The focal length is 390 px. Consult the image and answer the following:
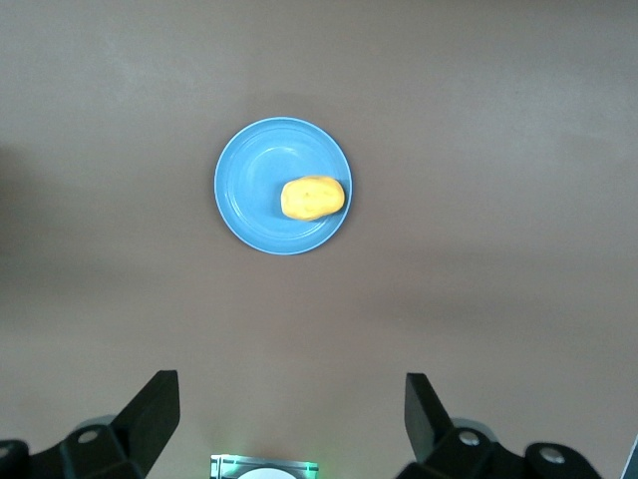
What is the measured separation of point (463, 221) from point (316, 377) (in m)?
0.357

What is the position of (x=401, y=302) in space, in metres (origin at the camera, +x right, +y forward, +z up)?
(0.131, 0.634, -0.101)

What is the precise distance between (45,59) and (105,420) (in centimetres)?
58.8

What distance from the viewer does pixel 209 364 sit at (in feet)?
2.145

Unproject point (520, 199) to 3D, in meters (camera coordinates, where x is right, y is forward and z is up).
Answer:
(0.310, 0.597, 0.065)

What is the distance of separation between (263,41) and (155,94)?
173 millimetres

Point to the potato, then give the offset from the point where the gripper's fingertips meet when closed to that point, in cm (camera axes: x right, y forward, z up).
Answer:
[313,197], offset (0.0, 37.5, 12.1)

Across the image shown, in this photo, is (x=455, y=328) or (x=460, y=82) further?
(x=455, y=328)

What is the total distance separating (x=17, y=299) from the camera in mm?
620

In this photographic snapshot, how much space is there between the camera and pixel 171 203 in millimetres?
589

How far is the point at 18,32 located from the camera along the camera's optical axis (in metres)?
0.529

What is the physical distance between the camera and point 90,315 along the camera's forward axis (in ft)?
2.065

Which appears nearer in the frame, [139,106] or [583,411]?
[139,106]

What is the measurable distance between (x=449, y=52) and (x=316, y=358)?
0.517 metres

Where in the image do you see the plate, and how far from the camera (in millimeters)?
(250, 189), 581 millimeters

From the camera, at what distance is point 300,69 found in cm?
54.7

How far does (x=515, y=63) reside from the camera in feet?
1.807

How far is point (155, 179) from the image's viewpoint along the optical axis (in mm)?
579

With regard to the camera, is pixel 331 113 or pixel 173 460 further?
pixel 173 460
